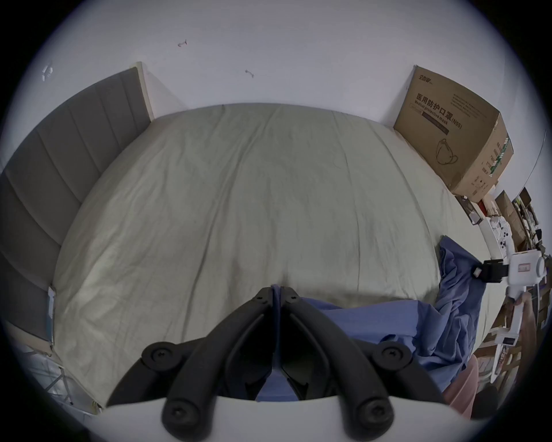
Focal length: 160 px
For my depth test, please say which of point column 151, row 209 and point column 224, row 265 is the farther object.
point column 151, row 209
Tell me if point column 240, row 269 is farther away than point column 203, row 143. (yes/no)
No.
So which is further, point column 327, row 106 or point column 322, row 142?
point column 327, row 106
